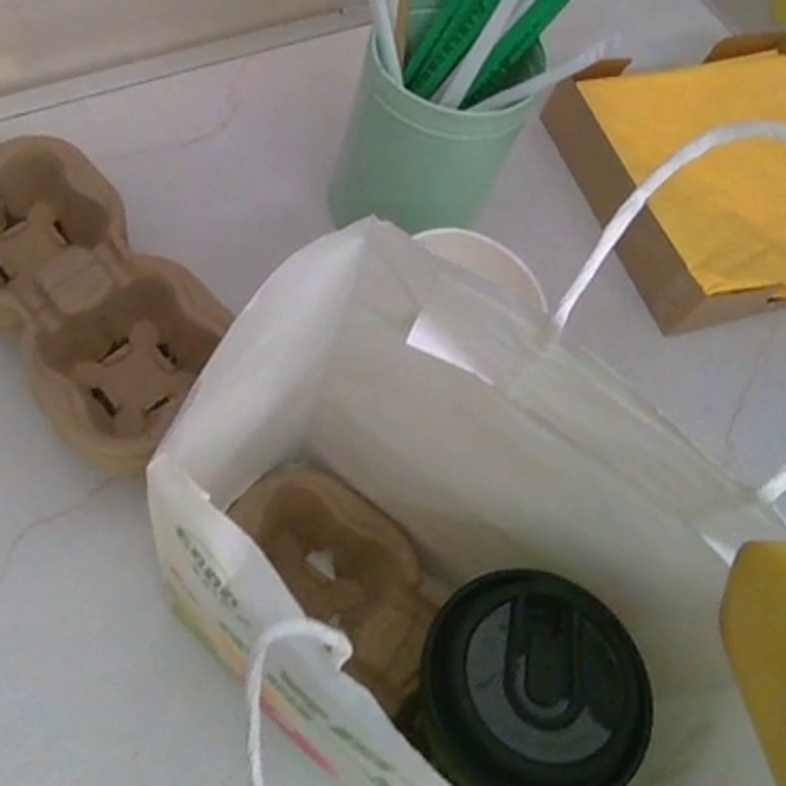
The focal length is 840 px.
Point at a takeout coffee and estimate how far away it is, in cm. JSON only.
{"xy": [535, 703], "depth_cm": 31.5}
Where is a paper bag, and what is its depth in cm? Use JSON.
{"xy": [498, 406], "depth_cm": 31.3}
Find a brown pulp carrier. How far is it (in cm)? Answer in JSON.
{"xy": [332, 560], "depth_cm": 46.6}
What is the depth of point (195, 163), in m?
0.611
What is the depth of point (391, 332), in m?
0.320
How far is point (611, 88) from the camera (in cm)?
63.2
